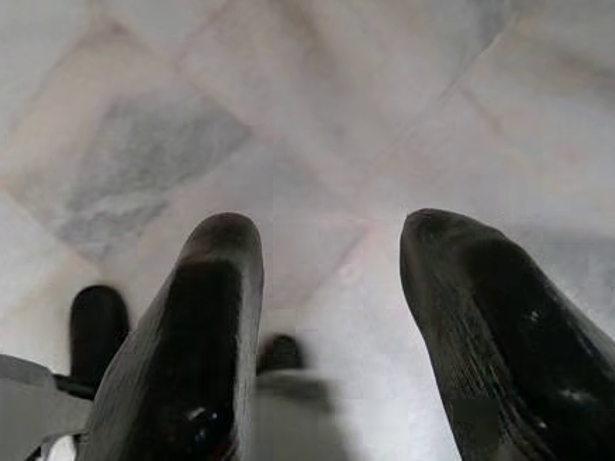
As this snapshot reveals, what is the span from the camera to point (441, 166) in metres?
0.679

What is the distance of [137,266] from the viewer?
66.6 cm

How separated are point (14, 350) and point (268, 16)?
19.87 inches

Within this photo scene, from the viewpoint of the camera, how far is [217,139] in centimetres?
68.0

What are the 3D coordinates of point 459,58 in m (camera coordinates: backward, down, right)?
(-0.690, -0.210, 0.184)

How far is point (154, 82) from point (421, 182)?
34.8 cm

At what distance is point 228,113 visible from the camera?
68.3 centimetres

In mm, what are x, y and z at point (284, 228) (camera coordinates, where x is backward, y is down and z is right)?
(-671, -3, -27)

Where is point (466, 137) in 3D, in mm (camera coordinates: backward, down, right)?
(-682, -112, 188)

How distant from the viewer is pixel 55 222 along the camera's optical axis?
67.0 cm

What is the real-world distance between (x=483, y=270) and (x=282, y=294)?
23.56 inches

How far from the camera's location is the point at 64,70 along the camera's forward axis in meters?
0.687

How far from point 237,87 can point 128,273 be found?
0.848 feet

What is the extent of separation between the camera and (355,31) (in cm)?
69.2

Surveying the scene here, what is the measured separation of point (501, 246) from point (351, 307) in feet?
1.946

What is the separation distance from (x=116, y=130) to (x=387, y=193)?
338 millimetres

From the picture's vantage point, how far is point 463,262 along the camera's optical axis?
7.5 cm

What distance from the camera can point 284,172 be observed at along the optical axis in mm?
677
